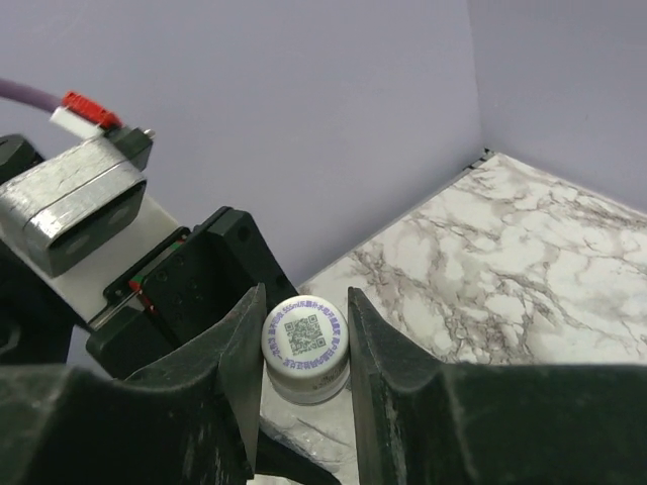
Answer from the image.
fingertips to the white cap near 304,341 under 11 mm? No.
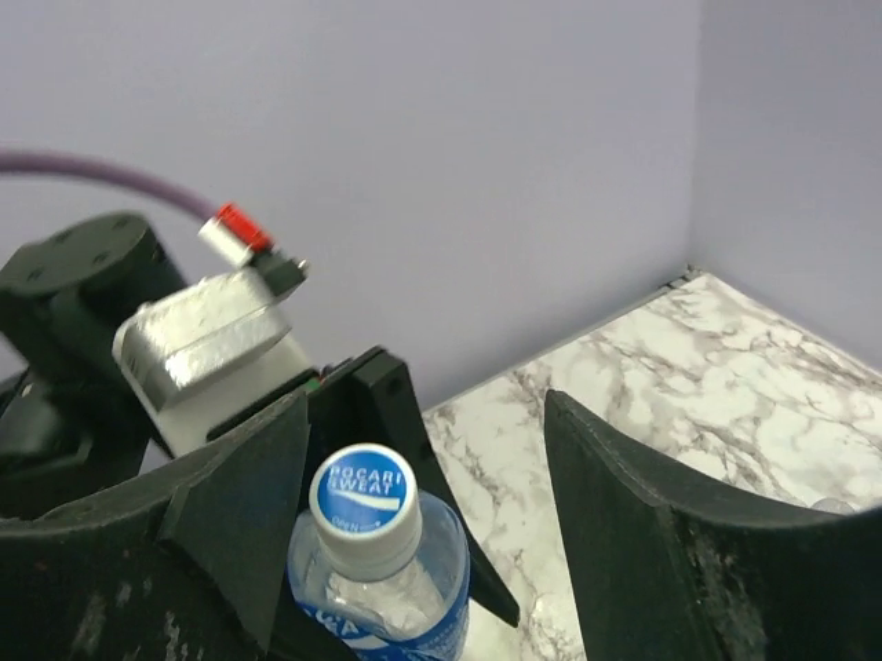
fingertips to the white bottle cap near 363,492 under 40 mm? Yes.
